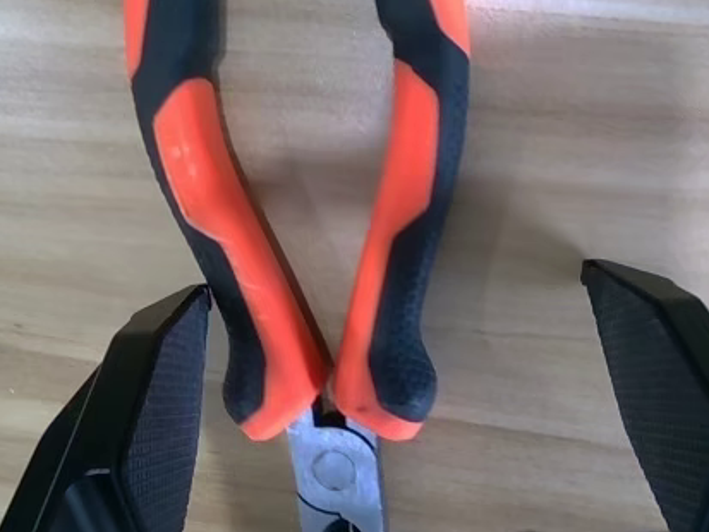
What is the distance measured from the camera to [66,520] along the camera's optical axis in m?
0.08

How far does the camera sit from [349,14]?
120 mm

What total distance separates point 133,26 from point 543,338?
0.10 m

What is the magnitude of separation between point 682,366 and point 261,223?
0.08m

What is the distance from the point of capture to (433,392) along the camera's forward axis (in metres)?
0.13

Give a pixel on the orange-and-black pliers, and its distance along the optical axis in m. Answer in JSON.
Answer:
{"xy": [218, 191], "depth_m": 0.123}

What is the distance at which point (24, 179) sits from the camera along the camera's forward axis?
14.2 centimetres

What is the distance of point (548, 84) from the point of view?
0.386 feet

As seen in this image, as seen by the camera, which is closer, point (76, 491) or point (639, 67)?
point (76, 491)

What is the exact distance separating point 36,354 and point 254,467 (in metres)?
0.06

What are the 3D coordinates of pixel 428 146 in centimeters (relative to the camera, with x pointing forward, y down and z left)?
(11.7, -2.1, -1.3)

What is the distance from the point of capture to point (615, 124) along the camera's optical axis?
0.12 m

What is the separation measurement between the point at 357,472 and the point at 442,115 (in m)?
0.07

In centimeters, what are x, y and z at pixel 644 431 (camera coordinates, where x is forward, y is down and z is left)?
(10.3, 2.5, -4.4)

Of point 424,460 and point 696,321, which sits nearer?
point 696,321

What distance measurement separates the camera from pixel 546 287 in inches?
5.02

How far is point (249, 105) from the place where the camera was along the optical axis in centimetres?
12.8
